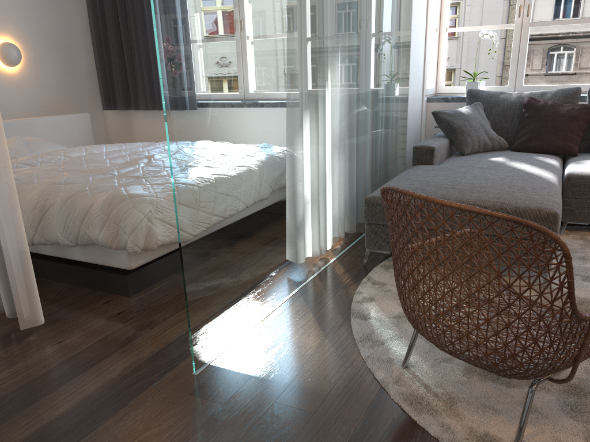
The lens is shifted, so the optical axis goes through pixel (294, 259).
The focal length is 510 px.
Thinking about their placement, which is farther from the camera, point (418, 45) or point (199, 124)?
point (418, 45)

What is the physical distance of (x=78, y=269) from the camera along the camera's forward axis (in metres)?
2.71

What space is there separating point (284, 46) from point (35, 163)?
6.38ft

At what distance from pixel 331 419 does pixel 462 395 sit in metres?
0.45

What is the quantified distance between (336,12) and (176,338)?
5.92 feet

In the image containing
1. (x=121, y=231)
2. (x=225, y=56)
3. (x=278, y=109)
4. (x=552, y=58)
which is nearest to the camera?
(x=225, y=56)

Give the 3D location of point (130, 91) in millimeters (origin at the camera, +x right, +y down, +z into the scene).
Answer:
(-1613, -1650, 4997)

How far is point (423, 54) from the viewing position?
4.23 metres

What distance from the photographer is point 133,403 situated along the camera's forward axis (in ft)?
5.73

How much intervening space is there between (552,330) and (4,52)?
4.69 meters

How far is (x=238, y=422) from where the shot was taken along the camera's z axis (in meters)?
1.63

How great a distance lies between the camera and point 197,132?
1.73m

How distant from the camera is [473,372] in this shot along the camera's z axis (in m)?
1.84

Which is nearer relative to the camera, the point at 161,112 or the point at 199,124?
the point at 199,124

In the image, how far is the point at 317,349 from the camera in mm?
2046

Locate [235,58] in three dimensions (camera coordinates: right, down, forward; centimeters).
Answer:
(-22, -74, 187)

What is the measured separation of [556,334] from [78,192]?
7.16 ft

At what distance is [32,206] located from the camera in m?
2.57

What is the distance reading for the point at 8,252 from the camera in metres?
2.07

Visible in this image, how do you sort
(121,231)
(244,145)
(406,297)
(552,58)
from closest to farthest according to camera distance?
1. (406,297)
2. (244,145)
3. (121,231)
4. (552,58)

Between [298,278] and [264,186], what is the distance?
1.98 feet

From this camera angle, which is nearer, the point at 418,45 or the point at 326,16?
the point at 326,16

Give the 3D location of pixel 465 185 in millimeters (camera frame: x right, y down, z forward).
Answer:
(935, -404, 2789)
